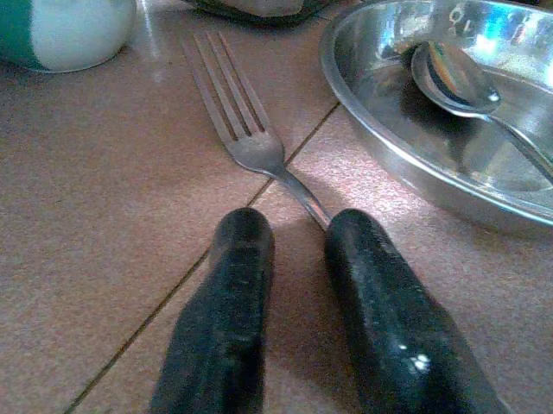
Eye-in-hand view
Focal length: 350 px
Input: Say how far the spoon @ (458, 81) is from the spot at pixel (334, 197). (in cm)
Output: Somewhere around 8 cm.
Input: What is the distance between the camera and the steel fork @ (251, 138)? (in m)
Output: 0.14 m from the camera.
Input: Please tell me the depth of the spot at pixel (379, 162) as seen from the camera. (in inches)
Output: Approximately 5 in.
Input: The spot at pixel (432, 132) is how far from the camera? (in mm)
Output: Looks like 149 mm.
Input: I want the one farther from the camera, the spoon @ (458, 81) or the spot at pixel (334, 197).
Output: The spoon @ (458, 81) sits farther back.
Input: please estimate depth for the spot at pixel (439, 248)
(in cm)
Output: That's 11 cm.
